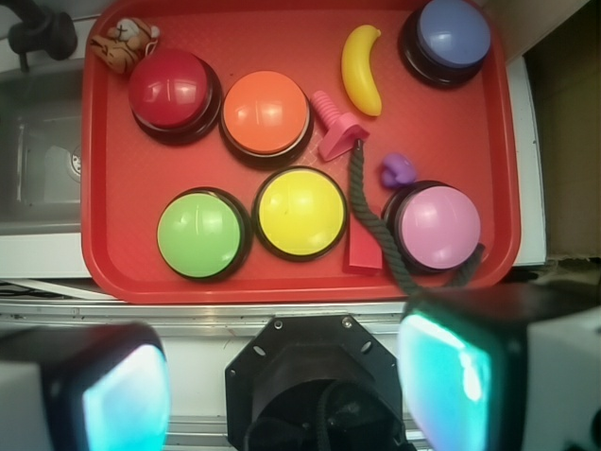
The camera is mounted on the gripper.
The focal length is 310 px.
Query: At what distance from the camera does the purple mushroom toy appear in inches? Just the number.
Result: 10.7
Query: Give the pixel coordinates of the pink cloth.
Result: not in view
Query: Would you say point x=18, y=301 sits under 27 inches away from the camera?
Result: yes
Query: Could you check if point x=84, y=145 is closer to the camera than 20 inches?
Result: yes
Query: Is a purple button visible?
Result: yes
